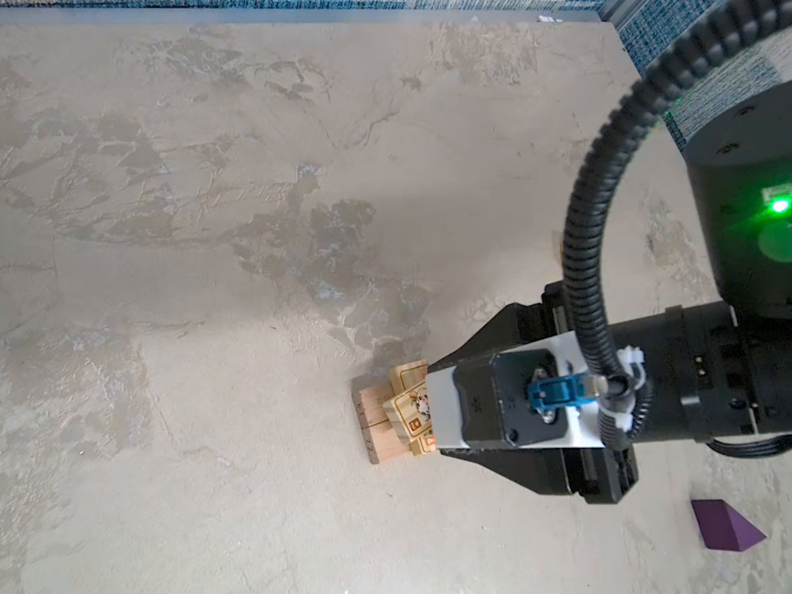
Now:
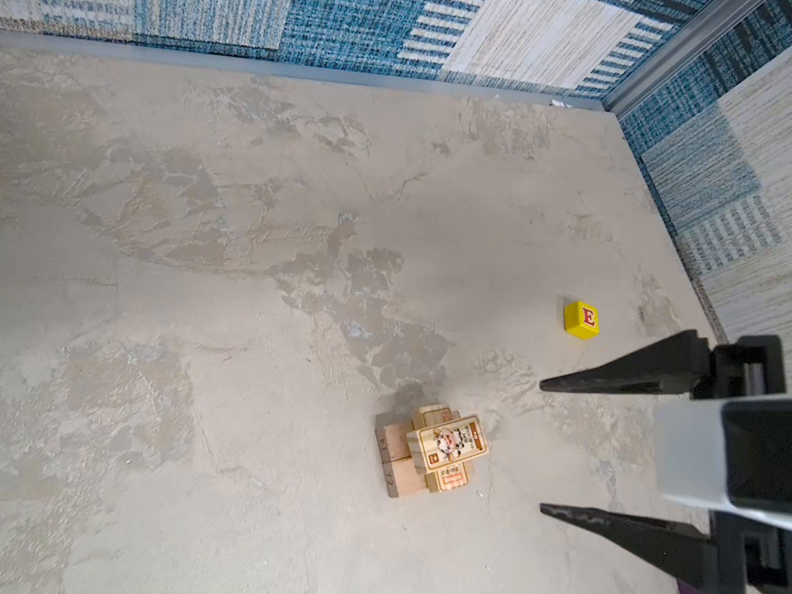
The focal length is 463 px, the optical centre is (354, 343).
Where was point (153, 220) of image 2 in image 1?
[90, 194]
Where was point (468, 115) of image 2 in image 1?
[442, 42]
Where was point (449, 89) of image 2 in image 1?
[419, 16]
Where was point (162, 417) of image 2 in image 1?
[115, 403]
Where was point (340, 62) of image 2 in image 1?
[293, 0]
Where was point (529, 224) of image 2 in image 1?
[516, 156]
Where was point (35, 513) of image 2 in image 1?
out of view
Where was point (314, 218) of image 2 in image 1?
[270, 174]
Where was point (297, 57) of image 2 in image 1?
[243, 0]
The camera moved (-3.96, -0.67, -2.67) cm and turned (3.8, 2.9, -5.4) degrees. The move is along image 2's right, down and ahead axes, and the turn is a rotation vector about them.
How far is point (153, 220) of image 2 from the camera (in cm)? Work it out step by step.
Same point in image 1: (90, 194)
Lens distortion: small, but non-square pixels can throw off triangulation
Depth by eye ~ 34.0 cm
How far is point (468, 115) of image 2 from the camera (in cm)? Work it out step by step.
Same point in image 1: (442, 42)
Lens distortion: small, but non-square pixels can throw off triangulation
Depth by eye ~ 54.0 cm
